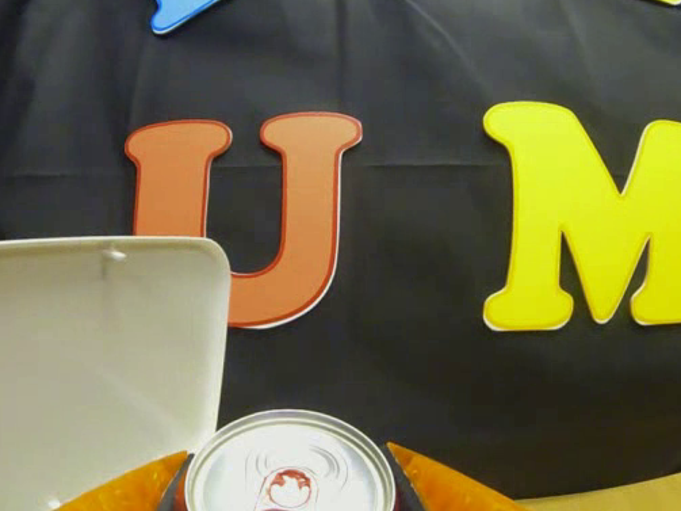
Q1. Estimate depth: the point at (582, 260). Measure in centimeters. Reply in plain English.
A1. 46.6 centimetres, roughly.

Q2. which of the point at (297, 282) and the red pop can at (287, 499) does the camera see from farther away
Reply in plain English.
A2. The point at (297, 282), I'd say.

Q3. Which of the two, the point at (203, 209) or the point at (333, 499), is further from the camera? Reply in plain English.
A3. I think the point at (203, 209).

Q4. Compute the depth of the point at (344, 217) in camera coordinates. Measure in centimeters. Reply in plain English.
A4. The depth is 49.5 centimetres.

Q5. Looking at this photo, what's the depth of the point at (61, 42)? Measure in centimeters. Reply in plain English.
A5. It's about 52.5 centimetres away.

